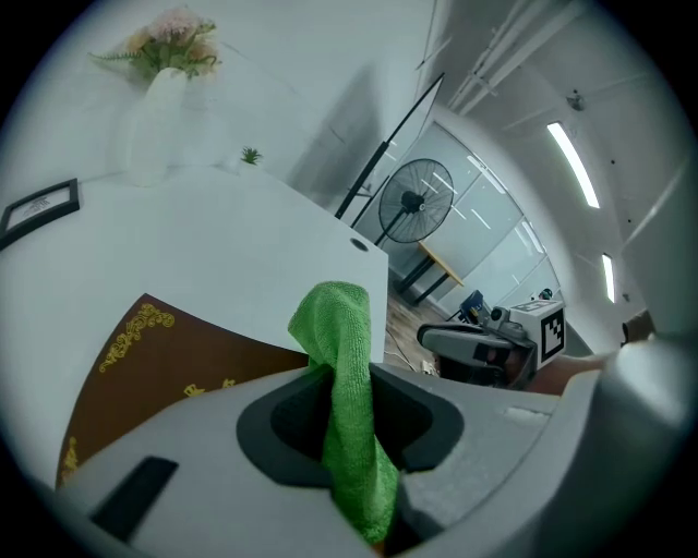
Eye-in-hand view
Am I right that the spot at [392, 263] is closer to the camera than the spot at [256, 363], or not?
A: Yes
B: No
B
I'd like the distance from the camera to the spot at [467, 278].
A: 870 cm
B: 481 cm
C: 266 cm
C
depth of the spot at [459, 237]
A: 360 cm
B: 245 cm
B
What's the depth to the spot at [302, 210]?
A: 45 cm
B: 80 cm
A
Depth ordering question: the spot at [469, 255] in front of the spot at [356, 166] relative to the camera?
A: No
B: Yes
A
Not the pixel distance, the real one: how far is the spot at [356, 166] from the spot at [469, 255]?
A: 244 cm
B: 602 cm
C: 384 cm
A
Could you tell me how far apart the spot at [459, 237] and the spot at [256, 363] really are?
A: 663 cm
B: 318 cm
B
